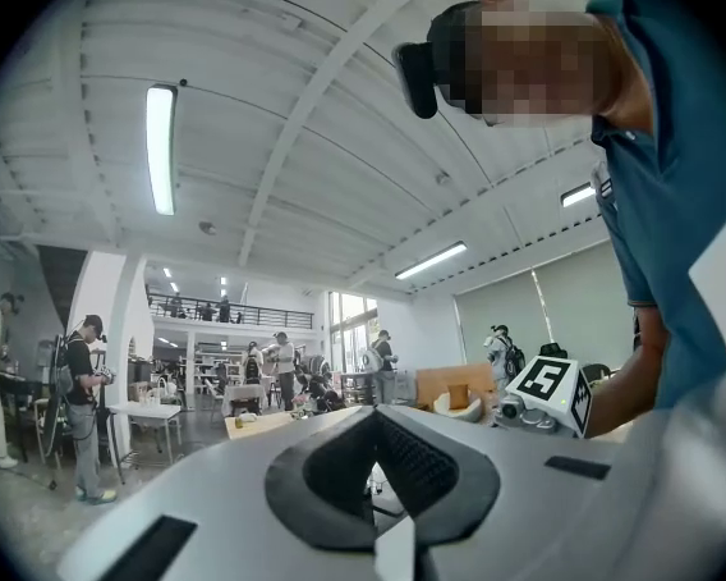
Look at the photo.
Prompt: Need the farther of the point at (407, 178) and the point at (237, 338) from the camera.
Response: point at (237, 338)

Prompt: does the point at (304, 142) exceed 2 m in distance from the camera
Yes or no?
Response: No.

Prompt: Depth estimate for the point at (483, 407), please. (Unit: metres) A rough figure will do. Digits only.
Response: 3.0

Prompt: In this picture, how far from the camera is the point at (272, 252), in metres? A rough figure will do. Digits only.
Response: 2.7

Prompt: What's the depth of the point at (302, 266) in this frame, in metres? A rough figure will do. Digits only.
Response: 3.2

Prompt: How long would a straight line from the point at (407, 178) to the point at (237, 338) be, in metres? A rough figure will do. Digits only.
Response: 5.4

